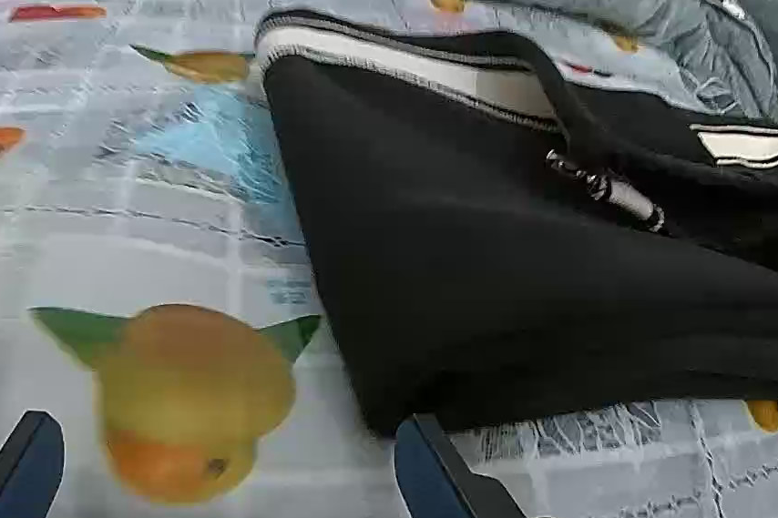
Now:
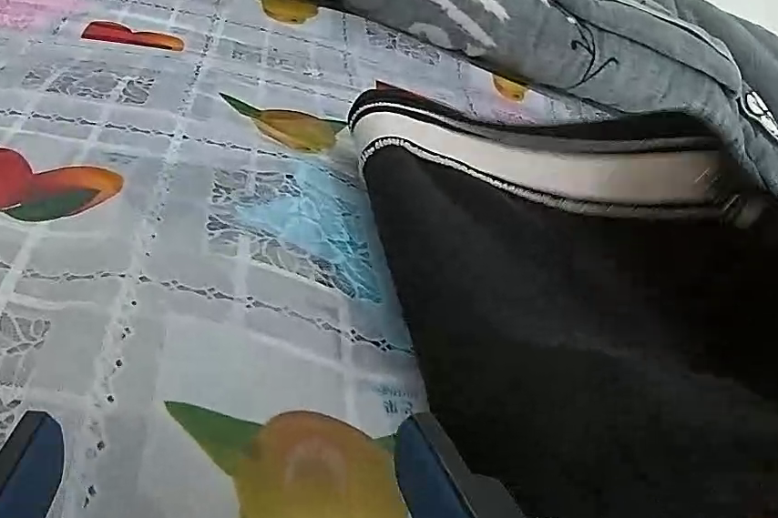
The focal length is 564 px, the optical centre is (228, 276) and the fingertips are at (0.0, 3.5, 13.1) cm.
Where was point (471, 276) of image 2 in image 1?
[374, 167]
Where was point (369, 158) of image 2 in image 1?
[267, 73]
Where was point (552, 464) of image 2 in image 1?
[473, 340]
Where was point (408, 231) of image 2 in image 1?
[304, 131]
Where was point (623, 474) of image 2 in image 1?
[566, 349]
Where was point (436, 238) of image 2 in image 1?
[335, 134]
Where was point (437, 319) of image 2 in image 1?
[333, 209]
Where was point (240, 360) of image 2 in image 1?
[117, 265]
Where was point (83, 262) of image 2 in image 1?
out of view
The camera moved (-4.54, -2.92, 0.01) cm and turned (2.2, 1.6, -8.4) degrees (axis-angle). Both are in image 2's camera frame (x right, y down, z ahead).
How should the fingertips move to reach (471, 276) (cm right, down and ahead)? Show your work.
Match in image 1: (374, 167)
Lens distortion: too large to triangulate
Depth by eye ≈ 20.4 cm
Right of the camera ≈ 9.4 cm
Down from the camera ≈ 0.0 cm
From the fingertips = (right, down, depth) - fingertips = (9.4, 0.0, 20.4) - (0.0, 3.5, 13.1) = (9.4, -3.5, 7.3) cm
If I closed now, would that point be between the fingertips? no
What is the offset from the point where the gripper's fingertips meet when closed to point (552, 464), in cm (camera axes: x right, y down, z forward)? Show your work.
Match in image 1: (473, 340)
Lens distortion: too large to triangulate
Depth by eye ≈ 14.8 cm
Right of the camera ≈ 10.1 cm
Down from the camera ≈ 5.9 cm
From the fingertips = (right, down, depth) - fingertips = (10.1, 5.9, 14.8) - (0.0, 3.5, 13.1) = (10.1, 2.4, 1.7) cm
If I closed now, would that point be between the fingertips? no
